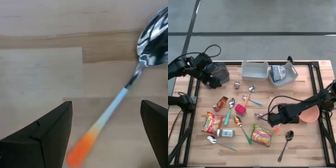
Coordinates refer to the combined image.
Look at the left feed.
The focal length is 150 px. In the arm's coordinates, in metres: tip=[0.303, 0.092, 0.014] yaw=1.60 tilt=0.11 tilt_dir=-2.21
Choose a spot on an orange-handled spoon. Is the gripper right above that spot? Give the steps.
Orange-handled spoon: at (152, 52)
Going straight down, the gripper lands at: (110, 95)
Gap right in the image ≈ 0.030 m
Gap up in the image ≈ 0.038 m
Image right, in the arm's axes = (cos(yaw), sin(yaw)) = (cos(1.60), sin(1.60)) = (-0.029, 1.000)
Image up, in the arm's axes = (-sin(yaw), cos(yaw)) = (-1.000, -0.029)
Move = gap right × image right + gap up × image up = 0.030 × (-0.029, 1.000) + 0.038 × (-1.000, -0.029) = (-0.039, 0.029) m
New position = tip + move = (0.303, 0.092) + (-0.039, 0.029) = (0.264, 0.121) m
Distance to move = √((-0.039)² + 0.029²) = 0.049 m
Lined up (within 0.02 m)? 0.049 ≥ 0.02, so no
